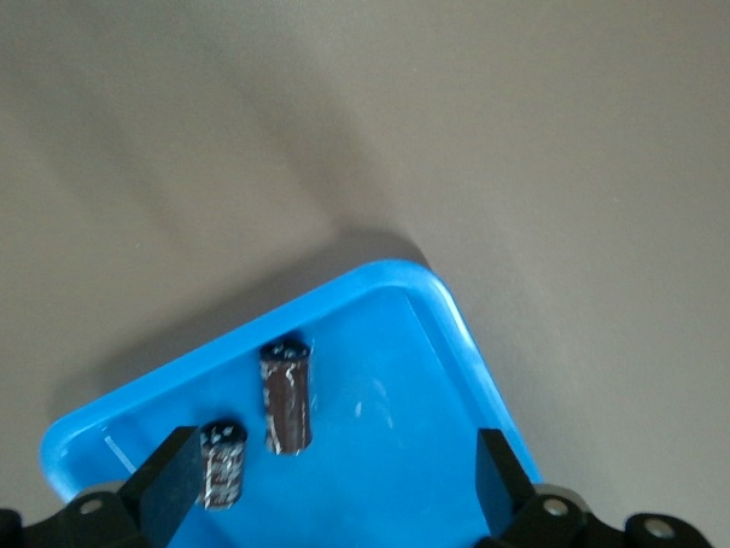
point (599, 240) camera depth ... 0.27 m
depth to point (720, 385) ... 0.30 m
camera depth of point (31, 353) ... 0.29 m
point (31, 353) to point (434, 153) straight line ... 0.27 m
depth at point (17, 270) ... 0.27 m
point (434, 153) depth ... 0.25 m
point (365, 228) depth ... 0.27 m
